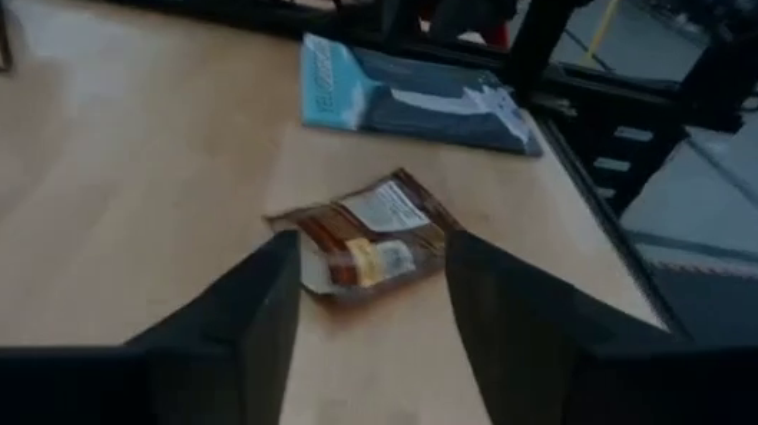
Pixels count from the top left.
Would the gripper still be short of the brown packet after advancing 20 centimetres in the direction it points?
no
